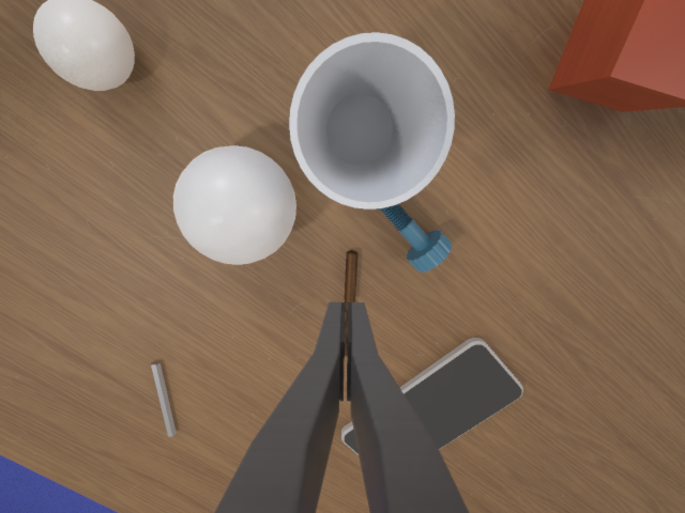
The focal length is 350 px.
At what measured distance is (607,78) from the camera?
170mm

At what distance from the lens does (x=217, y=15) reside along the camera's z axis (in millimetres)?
200

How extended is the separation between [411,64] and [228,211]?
4.09 inches

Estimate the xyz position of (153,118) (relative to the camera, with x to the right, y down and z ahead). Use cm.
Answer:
(-11.6, -8.5, 21.6)

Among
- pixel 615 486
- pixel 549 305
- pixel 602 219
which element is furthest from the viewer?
pixel 615 486

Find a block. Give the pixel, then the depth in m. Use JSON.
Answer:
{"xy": [625, 55], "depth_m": 0.164}

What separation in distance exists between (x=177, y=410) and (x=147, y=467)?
71 millimetres

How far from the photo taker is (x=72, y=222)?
237mm

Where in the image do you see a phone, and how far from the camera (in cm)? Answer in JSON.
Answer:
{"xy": [457, 392], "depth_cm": 27.9}

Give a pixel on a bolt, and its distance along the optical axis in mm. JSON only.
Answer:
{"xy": [422, 244], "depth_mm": 225}

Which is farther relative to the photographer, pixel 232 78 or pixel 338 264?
pixel 338 264

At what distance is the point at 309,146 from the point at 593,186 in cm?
19.7

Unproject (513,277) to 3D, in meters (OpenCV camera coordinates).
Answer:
(0.124, 0.015, 0.256)

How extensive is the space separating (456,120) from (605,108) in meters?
0.093

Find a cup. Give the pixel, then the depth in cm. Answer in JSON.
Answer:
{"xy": [371, 121], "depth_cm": 21.6}

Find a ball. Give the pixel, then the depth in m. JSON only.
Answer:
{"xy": [234, 204], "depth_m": 0.170}

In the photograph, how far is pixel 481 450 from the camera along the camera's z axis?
31.0 centimetres

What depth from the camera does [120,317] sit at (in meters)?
0.261

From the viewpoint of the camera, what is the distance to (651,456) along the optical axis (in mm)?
316

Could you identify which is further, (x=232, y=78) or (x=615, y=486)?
(x=615, y=486)

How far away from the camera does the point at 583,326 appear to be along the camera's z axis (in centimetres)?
27.1

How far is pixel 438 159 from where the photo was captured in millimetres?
148
